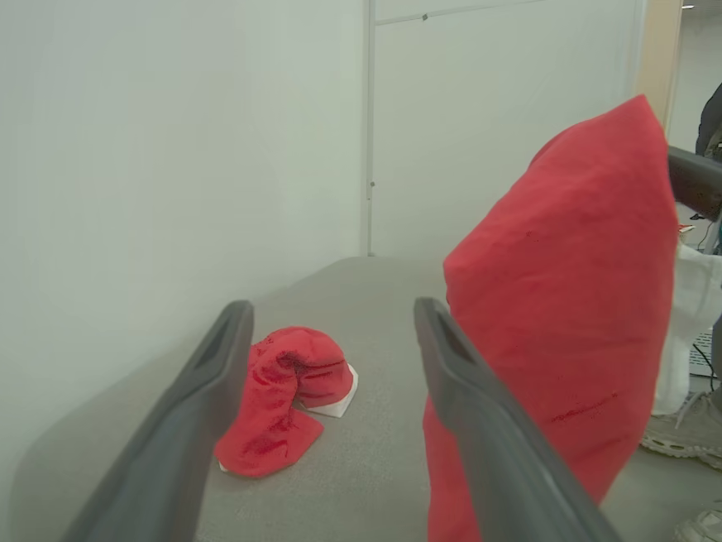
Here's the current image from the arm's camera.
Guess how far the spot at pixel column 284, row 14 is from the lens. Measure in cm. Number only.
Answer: 103.9
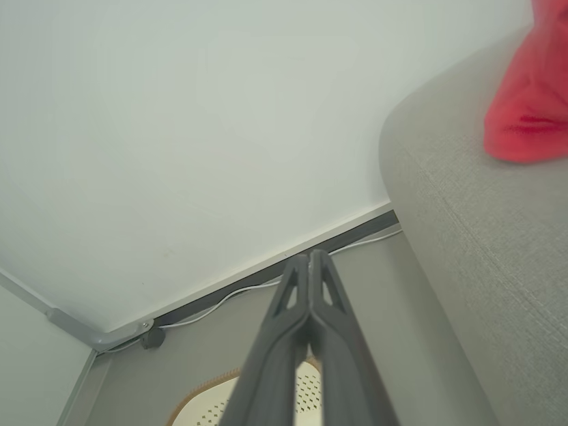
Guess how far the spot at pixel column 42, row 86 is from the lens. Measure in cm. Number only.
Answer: 67.4
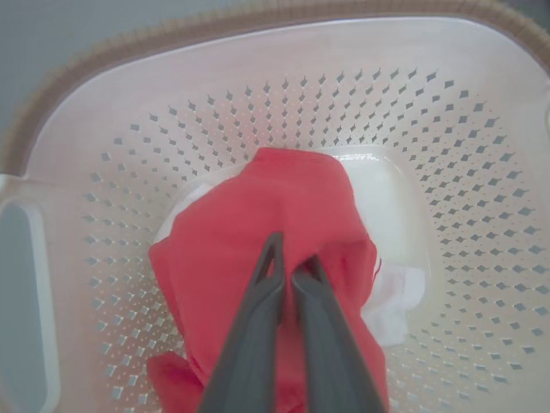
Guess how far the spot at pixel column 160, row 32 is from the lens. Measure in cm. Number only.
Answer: 16.9
